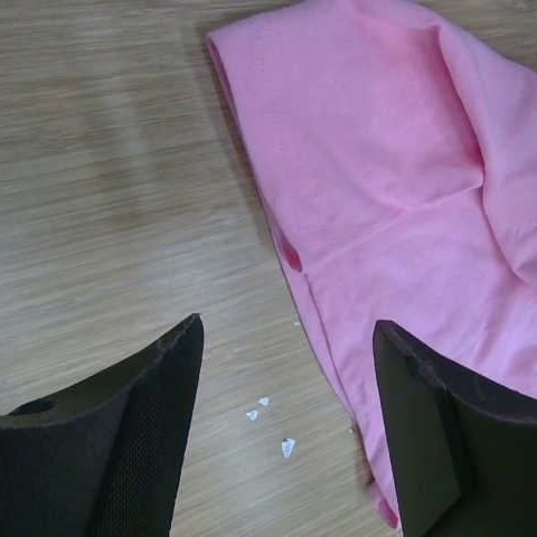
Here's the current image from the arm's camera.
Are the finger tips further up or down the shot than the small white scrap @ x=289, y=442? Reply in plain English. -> The finger tips are further up in the shot.
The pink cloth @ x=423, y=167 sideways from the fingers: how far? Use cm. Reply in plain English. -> The sideways correction needed to align the end effector with the pink cloth @ x=423, y=167 is 6.7 centimeters to the right.
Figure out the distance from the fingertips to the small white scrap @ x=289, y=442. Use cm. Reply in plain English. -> The gap from the gripper tips to the small white scrap @ x=289, y=442 is around 15.3 centimeters.
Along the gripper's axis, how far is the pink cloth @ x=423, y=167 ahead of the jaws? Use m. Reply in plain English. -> Measured along the approach axis, the fingertips are short of the pink cloth @ x=423, y=167 by 0.103 meters.
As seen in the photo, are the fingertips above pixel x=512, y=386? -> Yes.
